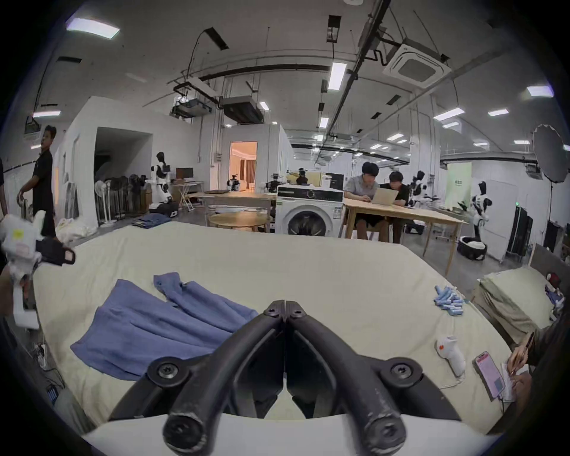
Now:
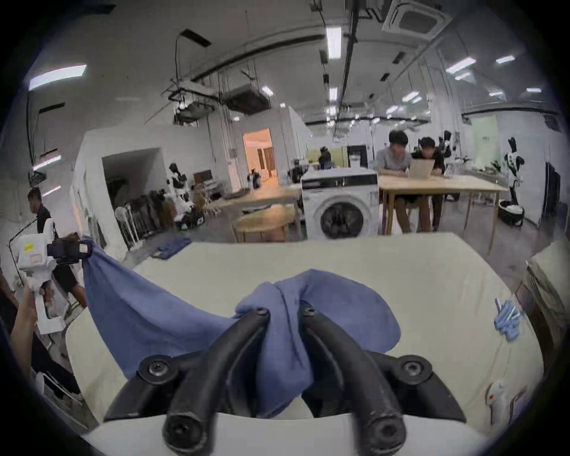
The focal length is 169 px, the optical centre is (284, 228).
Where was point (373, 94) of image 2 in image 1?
[361, 129]
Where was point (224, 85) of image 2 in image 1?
[226, 91]
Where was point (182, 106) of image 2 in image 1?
[183, 100]
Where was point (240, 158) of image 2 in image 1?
[223, 163]
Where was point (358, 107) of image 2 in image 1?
[344, 139]
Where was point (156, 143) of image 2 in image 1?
[149, 129]
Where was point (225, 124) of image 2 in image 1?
[217, 128]
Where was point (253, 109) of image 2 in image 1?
[247, 120]
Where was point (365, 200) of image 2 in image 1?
[329, 213]
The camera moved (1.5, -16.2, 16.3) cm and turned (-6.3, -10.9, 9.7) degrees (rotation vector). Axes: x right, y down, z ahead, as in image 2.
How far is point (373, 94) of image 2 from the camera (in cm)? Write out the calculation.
In image 1: (361, 129)
Lens distortion: too large to triangulate
Estimated depth ≈ 549.0 cm
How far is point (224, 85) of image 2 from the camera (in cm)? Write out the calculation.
In image 1: (226, 91)
Lens distortion: too large to triangulate
Estimated depth ≈ 443.9 cm
